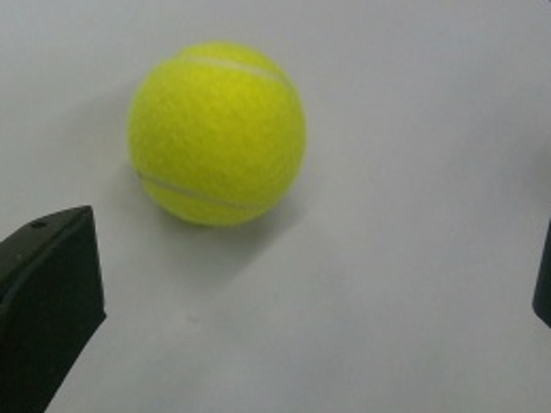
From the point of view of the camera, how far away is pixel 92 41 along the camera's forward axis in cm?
22.2

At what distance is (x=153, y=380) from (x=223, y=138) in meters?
0.087

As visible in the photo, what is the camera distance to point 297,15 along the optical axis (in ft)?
0.913

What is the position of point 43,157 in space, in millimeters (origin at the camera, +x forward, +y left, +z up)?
(186, 94, 20)

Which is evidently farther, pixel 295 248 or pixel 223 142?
pixel 295 248

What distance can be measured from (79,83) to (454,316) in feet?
0.658

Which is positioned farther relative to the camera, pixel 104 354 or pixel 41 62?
pixel 41 62

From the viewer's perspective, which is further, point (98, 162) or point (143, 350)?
point (98, 162)

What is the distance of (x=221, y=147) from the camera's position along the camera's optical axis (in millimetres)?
144

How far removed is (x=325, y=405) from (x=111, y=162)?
131 mm

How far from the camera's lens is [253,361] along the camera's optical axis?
6.75 inches

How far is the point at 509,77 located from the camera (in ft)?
1.028

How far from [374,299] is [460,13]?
0.239 m

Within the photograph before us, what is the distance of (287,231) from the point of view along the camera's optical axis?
203 millimetres

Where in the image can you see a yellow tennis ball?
[217, 132]

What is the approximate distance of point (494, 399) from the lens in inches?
7.65

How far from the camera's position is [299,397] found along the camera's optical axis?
6.69 inches

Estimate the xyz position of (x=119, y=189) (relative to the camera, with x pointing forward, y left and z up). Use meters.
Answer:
(0.189, 0.064, 0.007)
